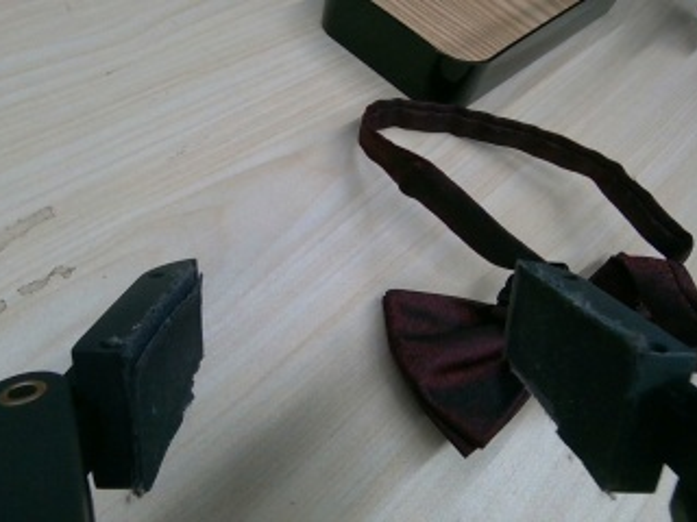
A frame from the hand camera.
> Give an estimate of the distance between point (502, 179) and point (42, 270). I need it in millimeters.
roughly 194 mm
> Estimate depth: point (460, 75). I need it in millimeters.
roughly 218 mm
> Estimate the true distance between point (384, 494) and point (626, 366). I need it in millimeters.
roughly 95 mm
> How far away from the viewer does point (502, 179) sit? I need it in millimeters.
roughly 224 mm
